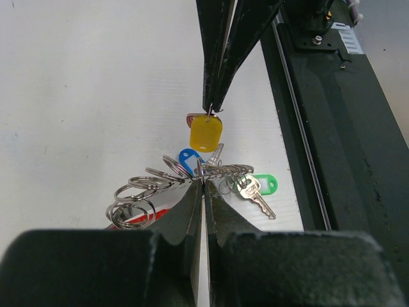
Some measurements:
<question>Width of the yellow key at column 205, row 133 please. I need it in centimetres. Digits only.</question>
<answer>2.2</answer>
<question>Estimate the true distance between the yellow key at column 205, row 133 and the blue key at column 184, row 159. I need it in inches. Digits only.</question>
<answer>3.9</answer>
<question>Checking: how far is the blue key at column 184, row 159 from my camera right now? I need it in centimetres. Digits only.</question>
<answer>27.5</answer>
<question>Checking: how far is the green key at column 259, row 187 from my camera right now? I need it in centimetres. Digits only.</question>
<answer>27.2</answer>
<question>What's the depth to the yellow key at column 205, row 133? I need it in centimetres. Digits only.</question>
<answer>17.9</answer>
